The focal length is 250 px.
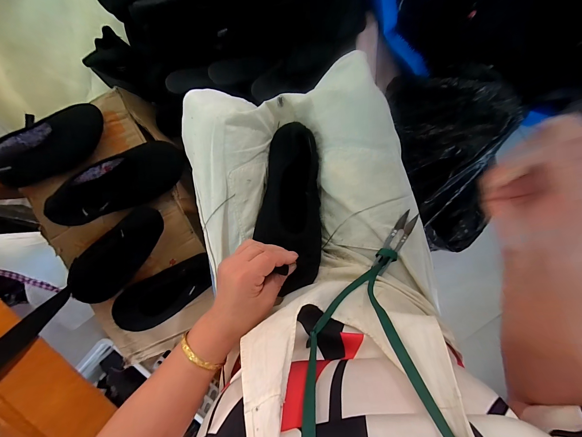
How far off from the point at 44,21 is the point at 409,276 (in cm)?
122.4

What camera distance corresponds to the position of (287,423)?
0.17m

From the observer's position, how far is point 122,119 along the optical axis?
511 millimetres

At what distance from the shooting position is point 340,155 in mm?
348

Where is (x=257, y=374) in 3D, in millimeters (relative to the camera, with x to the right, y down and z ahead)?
(-26, 124, 196)

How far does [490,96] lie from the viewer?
1.508ft

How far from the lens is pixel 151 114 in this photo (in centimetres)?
55.8

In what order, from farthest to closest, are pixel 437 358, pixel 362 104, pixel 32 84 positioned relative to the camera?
1. pixel 32 84
2. pixel 362 104
3. pixel 437 358

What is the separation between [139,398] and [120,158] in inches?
16.80

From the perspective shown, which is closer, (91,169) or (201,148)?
(201,148)

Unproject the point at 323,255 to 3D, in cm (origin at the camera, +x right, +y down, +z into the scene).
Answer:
(5.0, 5.9, 38.8)

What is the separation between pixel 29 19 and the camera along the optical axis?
29.77 inches

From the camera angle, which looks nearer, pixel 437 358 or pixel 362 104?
pixel 437 358

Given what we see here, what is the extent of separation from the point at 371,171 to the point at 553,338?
0.846ft

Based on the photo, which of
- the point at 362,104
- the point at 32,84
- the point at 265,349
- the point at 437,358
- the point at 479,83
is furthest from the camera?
the point at 32,84

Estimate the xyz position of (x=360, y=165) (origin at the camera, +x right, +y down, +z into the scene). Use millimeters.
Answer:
(97, -74, 346)

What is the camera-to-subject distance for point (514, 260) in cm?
25.0

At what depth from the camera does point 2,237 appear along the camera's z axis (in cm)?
71.2

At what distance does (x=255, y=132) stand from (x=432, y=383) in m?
0.35

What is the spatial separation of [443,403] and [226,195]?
12.39 inches

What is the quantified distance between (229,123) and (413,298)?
0.35 meters

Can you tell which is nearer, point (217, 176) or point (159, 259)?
point (217, 176)

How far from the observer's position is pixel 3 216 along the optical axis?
0.73 m
